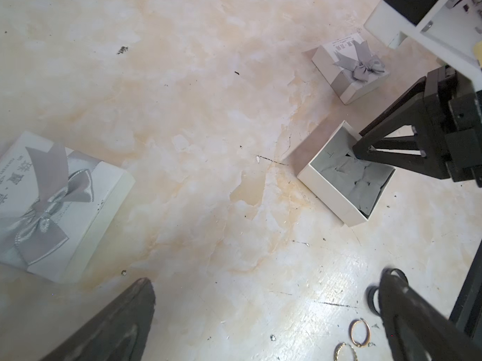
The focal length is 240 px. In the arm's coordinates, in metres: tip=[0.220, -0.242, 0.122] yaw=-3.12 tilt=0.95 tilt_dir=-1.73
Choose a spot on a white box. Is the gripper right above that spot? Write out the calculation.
White box: pixel (4, 196)
Spot straight below the gripper: (230, 286)
Offset right in the picture ≈ -0.148 m
Offset up in the picture ≈ 0.048 m
Picture right, in the arm's axes = (cos(yaw), sin(yaw)) = (cos(-3.12), sin(-3.12)) = (-1.000, -0.022)
Picture up, in the arm's axes = (-sin(yaw), cos(yaw)) = (0.022, -1.000)
Move = offset right × picture right + offset up × picture up = -0.148 × (-1.000, -0.022) + 0.048 × (0.022, -1.000) = (0.149, -0.045) m
New position = tip + move = (0.220, -0.242) + (0.149, -0.045) = (0.369, -0.287) m
Length of the move = √(0.149² + (-0.045)²) = 0.156 m
Lined up (within 0.02 m)? 0.156 ≥ 0.02, so no
